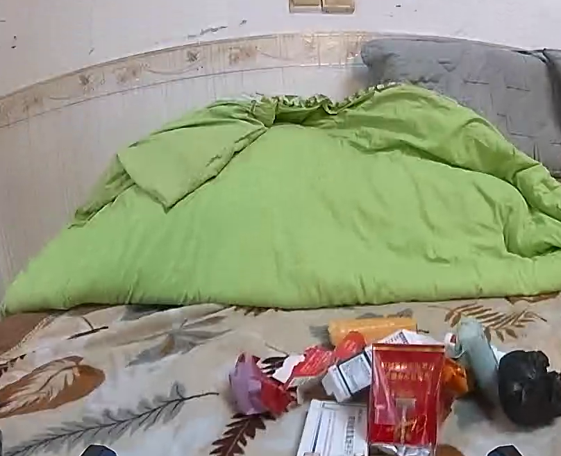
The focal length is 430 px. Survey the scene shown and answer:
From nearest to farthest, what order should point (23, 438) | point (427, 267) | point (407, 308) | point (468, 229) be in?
point (23, 438), point (407, 308), point (427, 267), point (468, 229)

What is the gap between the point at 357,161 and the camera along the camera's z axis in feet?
2.818

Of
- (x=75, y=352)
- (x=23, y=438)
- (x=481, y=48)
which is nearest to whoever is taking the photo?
(x=23, y=438)

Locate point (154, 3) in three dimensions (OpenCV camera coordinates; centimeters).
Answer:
(-33.7, -62.7, 101.2)

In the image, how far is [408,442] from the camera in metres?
0.267

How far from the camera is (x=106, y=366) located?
0.461 metres

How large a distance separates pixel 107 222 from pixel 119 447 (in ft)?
1.651

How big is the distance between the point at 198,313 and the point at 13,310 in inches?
14.74

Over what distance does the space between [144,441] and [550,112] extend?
3.778 feet

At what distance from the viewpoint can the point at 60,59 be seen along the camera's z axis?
1011 mm

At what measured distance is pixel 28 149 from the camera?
3.398 ft

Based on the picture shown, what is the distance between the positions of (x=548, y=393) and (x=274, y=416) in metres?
0.238

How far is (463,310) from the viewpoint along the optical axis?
0.575 metres

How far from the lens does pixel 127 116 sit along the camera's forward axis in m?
1.043

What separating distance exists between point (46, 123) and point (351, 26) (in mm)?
842

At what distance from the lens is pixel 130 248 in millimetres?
671

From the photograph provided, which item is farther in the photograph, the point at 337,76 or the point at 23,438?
the point at 337,76

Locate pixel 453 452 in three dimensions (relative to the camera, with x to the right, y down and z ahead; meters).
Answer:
(0.130, 0.162, 0.266)

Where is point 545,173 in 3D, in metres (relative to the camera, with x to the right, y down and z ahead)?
(0.544, -0.142, 0.770)

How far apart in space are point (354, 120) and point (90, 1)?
0.807 m

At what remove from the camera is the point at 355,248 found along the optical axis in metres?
0.701

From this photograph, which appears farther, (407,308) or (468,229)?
(468,229)

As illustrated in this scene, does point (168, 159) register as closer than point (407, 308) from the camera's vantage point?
No
